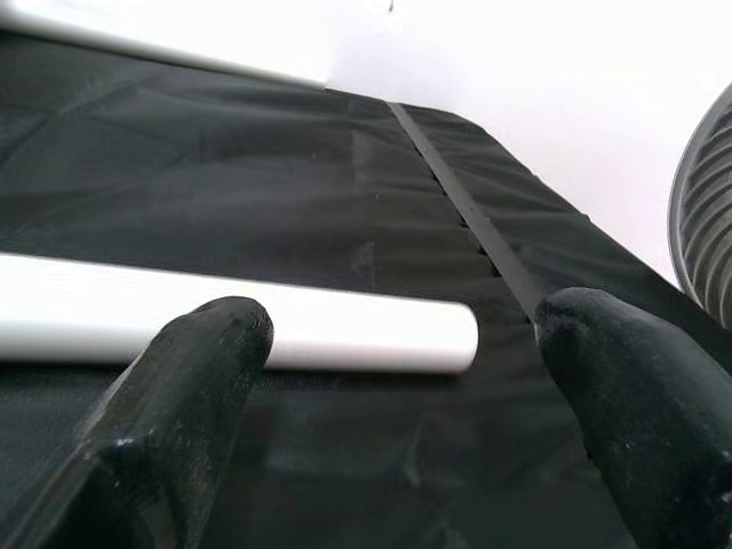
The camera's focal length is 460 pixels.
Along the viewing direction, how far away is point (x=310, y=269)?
Maybe 187 millimetres.
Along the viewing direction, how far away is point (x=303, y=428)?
Maybe 130 millimetres.
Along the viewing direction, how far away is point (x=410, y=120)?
Maybe 490 millimetres.
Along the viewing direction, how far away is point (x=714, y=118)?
Maybe 259 millimetres.
